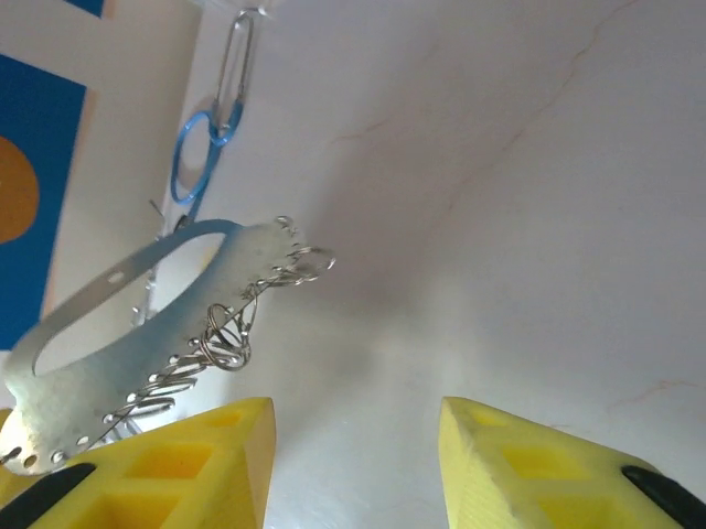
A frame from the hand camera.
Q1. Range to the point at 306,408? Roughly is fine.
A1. The camera is 0.39 m from the point at 306,408.

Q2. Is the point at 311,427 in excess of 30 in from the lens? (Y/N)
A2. N

